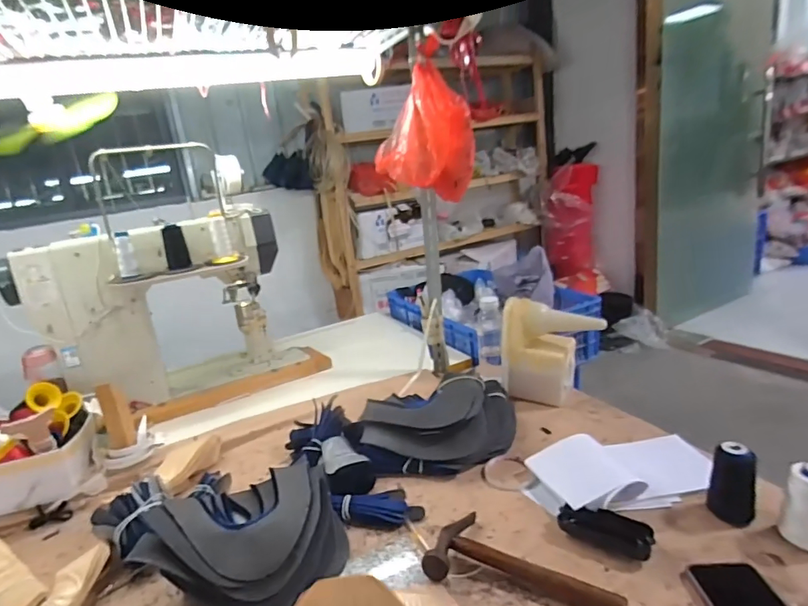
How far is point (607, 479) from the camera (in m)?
0.696
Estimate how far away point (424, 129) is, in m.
0.866
